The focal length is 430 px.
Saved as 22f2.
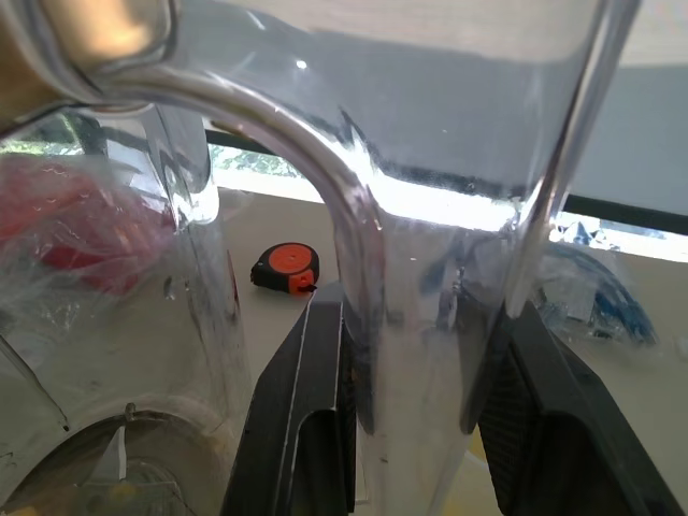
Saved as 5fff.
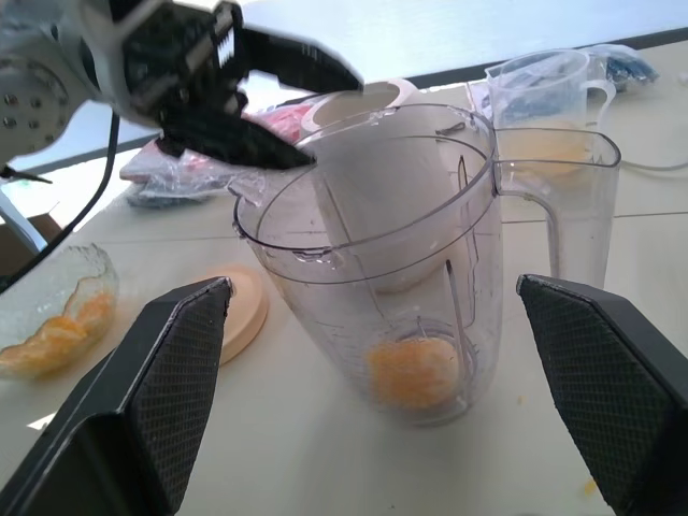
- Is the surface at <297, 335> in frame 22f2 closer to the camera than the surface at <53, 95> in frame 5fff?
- yes
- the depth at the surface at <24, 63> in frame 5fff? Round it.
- 22cm
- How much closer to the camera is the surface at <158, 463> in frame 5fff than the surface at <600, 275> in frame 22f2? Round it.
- 35cm
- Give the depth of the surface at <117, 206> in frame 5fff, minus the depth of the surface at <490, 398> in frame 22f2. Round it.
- 67cm
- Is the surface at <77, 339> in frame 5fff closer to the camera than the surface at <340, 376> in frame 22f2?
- no
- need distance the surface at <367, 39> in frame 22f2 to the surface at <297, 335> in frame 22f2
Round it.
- 7cm
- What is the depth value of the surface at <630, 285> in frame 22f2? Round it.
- 41cm
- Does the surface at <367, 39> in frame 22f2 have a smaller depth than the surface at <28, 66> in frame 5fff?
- yes
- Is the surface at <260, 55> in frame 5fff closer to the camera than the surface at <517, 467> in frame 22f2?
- no
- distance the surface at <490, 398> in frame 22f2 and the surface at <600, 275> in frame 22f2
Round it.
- 41cm
